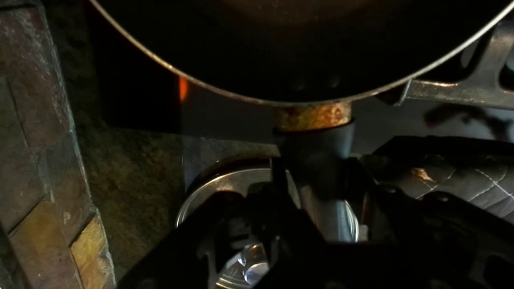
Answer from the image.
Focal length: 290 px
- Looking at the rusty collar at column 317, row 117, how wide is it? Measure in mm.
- 11 mm
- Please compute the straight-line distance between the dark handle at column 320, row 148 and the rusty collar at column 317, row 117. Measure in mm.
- 16 mm
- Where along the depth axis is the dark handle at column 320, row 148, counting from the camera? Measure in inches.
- 5.7 in
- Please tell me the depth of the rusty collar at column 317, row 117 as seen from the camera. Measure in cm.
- 13.8 cm
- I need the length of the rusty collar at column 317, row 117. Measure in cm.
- 3.6 cm
